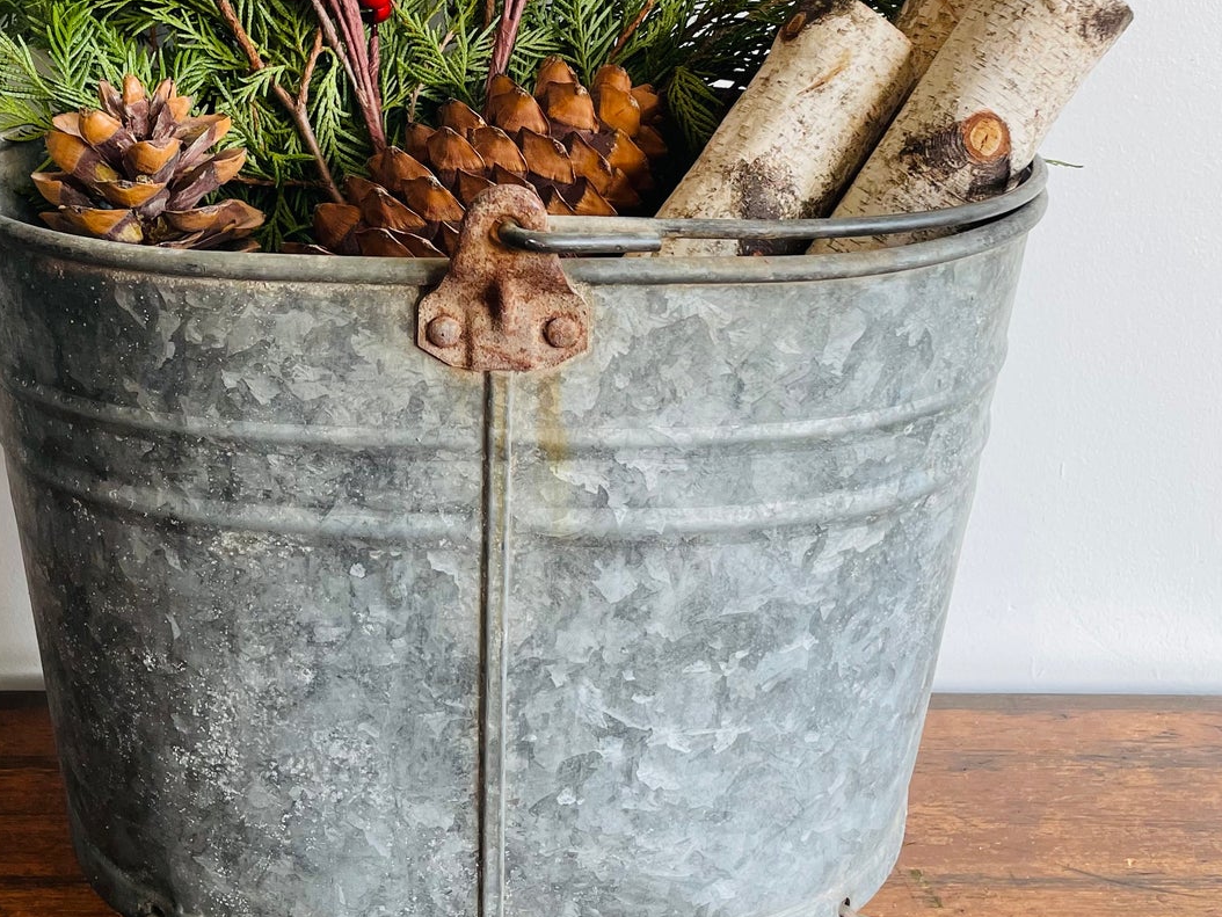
depth from camera for the birch log located at (990, 88)
Tell me briefly. 80.0 cm or so.
Depth reading at the metal bucket rim? Tell me briefly. Depth: 72.5 cm.
Please give distance of the galvanized metal bucket located at (489, 587) from the birch log located at (990, 88). Answer in a sentence. I'd say 25.2 cm.
